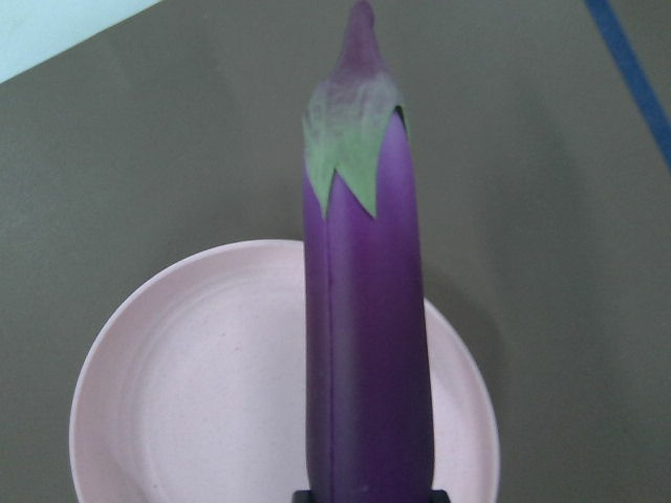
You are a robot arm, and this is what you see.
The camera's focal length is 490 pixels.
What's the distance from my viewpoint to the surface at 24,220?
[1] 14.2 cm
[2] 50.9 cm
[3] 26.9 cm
[3] 26.9 cm

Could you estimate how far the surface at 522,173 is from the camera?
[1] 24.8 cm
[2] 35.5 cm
[1] 24.8 cm

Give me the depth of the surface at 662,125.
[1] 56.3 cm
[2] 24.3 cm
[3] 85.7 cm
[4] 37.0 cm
[2] 24.3 cm

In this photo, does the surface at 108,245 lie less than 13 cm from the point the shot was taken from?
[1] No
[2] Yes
[1] No

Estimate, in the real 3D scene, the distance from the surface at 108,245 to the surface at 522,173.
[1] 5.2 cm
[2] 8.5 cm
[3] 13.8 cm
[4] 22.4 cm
[4] 22.4 cm

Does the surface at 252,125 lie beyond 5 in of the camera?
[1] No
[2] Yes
[2] Yes

